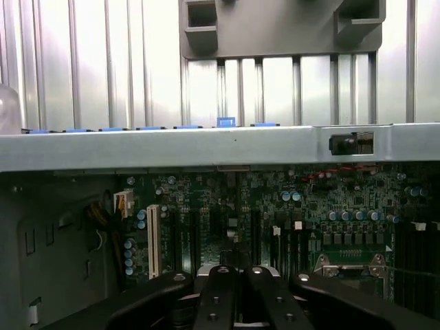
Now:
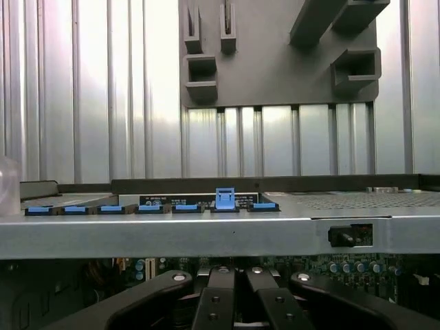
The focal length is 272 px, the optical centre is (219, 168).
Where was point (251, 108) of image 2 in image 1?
[252, 60]
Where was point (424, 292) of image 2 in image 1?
[420, 236]
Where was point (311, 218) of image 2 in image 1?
[312, 126]
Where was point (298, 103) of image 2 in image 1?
[300, 53]
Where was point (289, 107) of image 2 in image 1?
[290, 59]
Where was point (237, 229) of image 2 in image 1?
[239, 137]
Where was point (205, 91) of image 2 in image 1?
[205, 38]
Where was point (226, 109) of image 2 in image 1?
[227, 61]
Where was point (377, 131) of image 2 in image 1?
[379, 83]
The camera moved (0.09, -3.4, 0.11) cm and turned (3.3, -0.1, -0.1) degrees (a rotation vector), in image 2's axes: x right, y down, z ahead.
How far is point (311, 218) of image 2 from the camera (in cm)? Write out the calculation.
Same point in image 1: (312, 126)
Lens distortion: small
With the camera's turn undone = (312, 126) rotated by (-3.3, 0.1, 0.1) degrees = (312, 142)
Disparity in y = 142 - 218 = -76 px
Pixels from centre = 142 - 168 = -26 px
Depth = (focal length * move down - pixels from centre * move ahead) / disparity = (272 * (-3.4) - (-26) * 0.11) / (-76) = (-924.8 - (-2.86)) / (-76) = -921.94 / (-76) = 12.1 cm
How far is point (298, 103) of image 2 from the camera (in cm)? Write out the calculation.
Same point in image 1: (300, 53)
Lens distortion: small
With the camera's turn undone = (300, 53) rotated by (-3.3, 0.1, 0.1) degrees = (299, 71)
Disparity in y = 71 - 103 = -32 px
Pixels from centre = 71 - 168 = -97 px
Depth = (focal length * move down - pixels from centre * move ahead) / disparity = (272 * (-3.4) - (-97) * 0.11) / (-32) = (-924.8 - (-10.67)) / (-32) = -914.13 / (-32) = 28.6 cm
